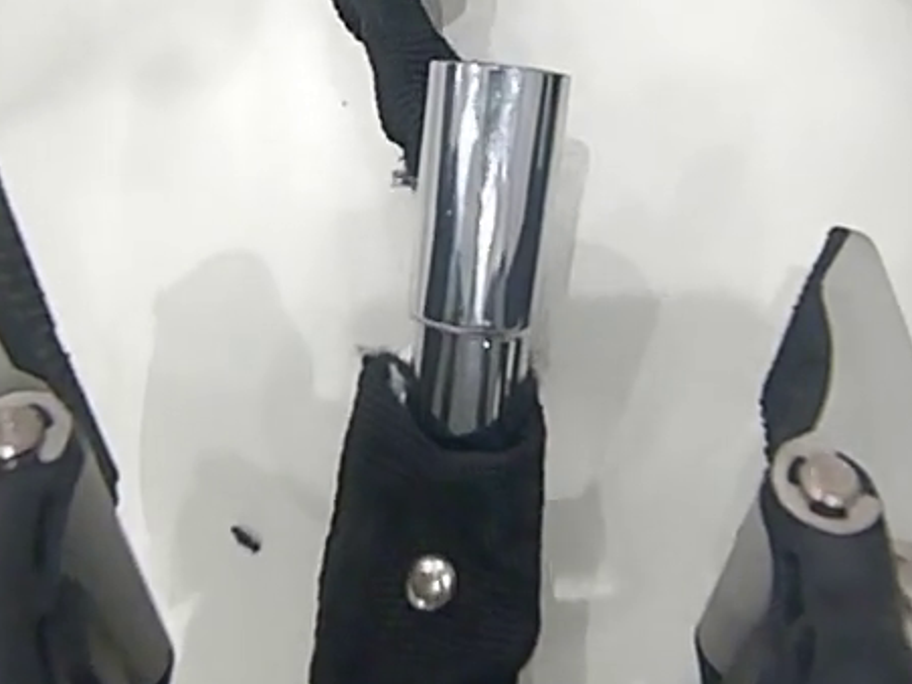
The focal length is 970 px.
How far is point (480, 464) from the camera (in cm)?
12.2
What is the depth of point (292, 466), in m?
0.151
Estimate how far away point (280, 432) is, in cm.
15.3
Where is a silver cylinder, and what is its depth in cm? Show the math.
Location: (492, 122)
Opposite edges: (450, 435), (501, 66)
Span in the image = √((501 - 450)² + (435 - 66)²) = 373 px
Real span ≈ 4.6 cm
Depth = focal length × real span / span in the image = 970 × 4.6 / 373 = 12.0 cm
